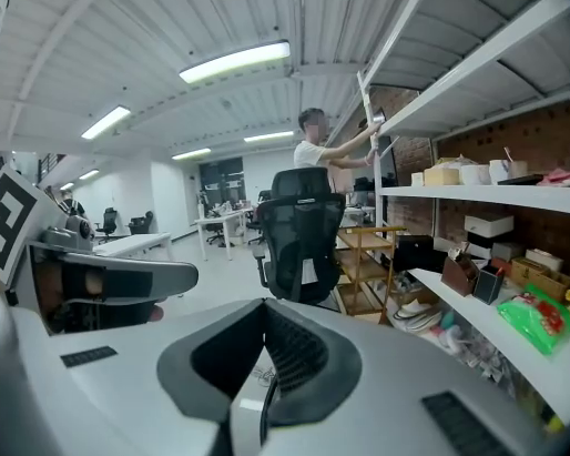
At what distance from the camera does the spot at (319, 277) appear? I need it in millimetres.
About 1018 millimetres
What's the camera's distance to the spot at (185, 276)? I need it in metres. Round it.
About 0.11 metres
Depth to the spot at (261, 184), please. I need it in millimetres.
About 4860 millimetres
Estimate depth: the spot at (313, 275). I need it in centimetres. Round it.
About 100 centimetres
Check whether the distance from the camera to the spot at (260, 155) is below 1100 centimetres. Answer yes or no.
Yes
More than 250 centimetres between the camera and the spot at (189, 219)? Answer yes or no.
Yes
